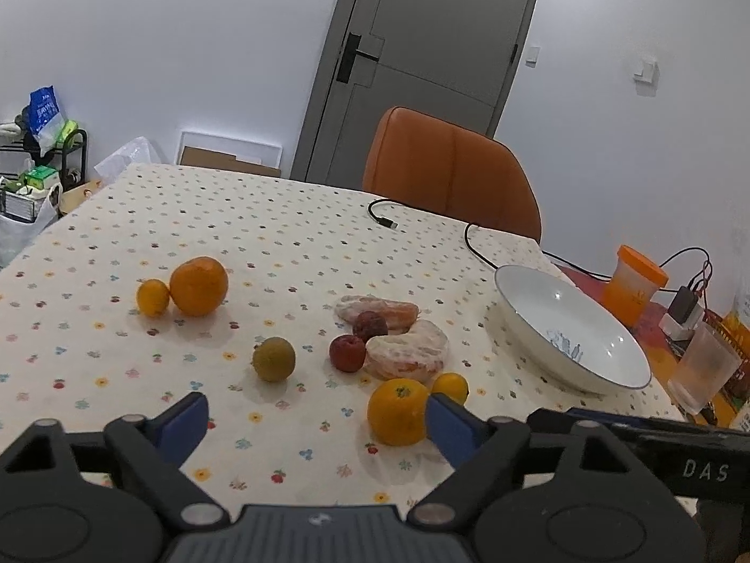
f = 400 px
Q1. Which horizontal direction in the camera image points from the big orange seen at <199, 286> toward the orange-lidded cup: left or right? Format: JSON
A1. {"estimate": "right"}

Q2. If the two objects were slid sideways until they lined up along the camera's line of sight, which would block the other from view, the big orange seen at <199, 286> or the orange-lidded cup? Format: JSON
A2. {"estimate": "the big orange"}

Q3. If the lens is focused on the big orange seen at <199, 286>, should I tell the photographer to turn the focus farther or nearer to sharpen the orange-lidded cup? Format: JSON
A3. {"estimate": "farther"}

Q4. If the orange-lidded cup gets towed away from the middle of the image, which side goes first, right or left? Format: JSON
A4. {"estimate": "right"}

